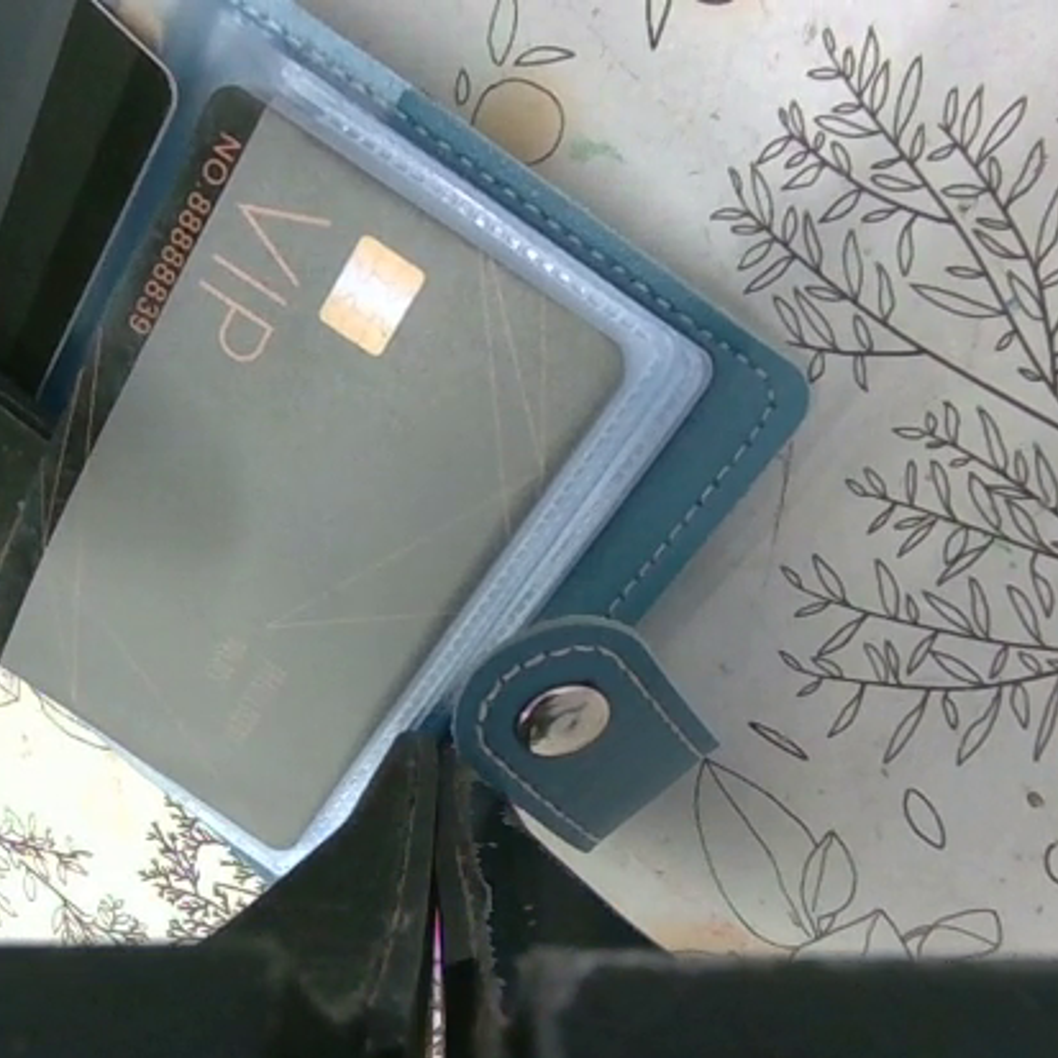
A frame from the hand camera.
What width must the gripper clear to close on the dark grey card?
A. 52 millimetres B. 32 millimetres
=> A. 52 millimetres
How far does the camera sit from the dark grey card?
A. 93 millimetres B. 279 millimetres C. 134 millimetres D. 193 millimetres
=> C. 134 millimetres
